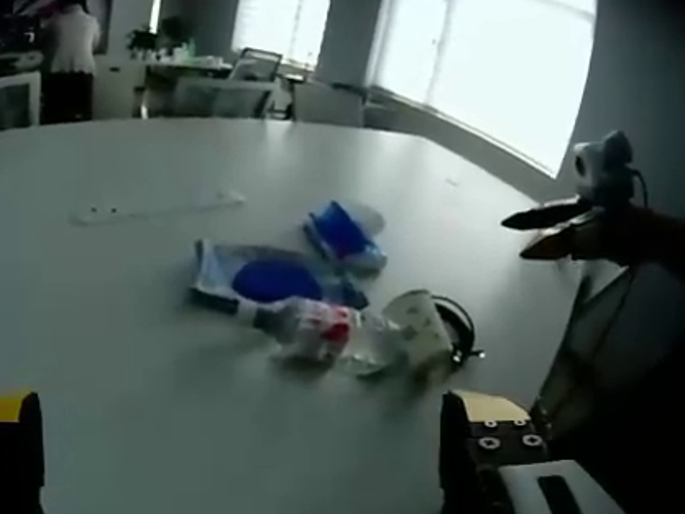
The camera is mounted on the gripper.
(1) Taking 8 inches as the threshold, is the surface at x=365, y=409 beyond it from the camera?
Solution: Yes
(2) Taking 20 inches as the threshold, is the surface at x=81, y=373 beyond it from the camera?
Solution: No
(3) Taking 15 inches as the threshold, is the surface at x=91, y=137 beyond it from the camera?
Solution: Yes
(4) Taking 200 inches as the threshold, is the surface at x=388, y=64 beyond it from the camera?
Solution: No
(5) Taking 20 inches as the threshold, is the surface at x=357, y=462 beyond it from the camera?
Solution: No
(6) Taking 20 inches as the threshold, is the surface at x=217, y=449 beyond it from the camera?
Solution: No
